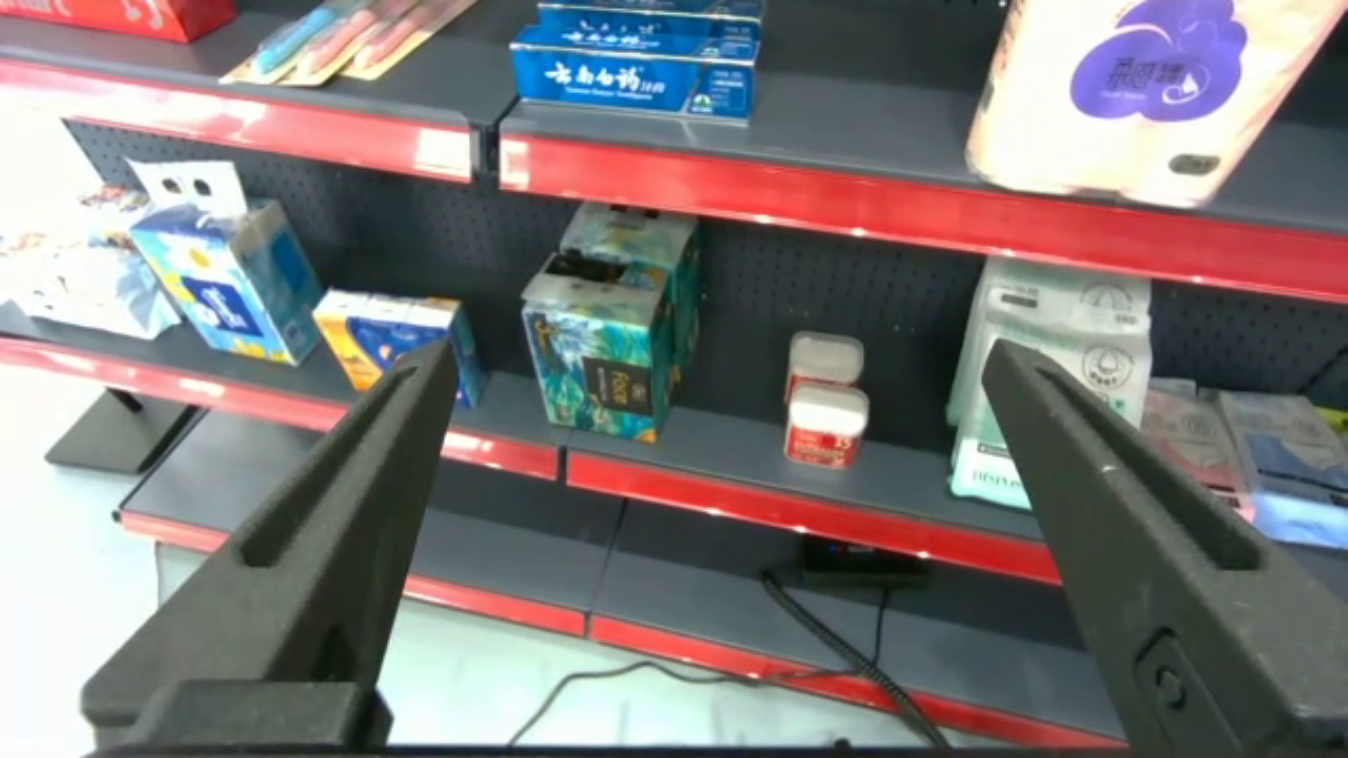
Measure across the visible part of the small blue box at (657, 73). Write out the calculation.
True span: about 17.5 cm
Edges: (515, 64), (753, 80)
Span in the image = sqrt((753 - 515)^2 + (80 - 64)^2) = 239 px
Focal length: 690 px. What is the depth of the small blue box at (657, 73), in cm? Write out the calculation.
Distance from the camera = focal length * true span / span in the image = 690 * 17.5 / 239 = 50.5 cm
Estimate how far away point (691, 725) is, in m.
1.023
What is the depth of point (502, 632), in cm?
106.2
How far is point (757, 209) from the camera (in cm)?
48.6
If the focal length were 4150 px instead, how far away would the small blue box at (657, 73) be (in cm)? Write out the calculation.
Distance from the camera = focal length * true span / span in the image = 4150 * 17.5 / 239 = 303.9 cm
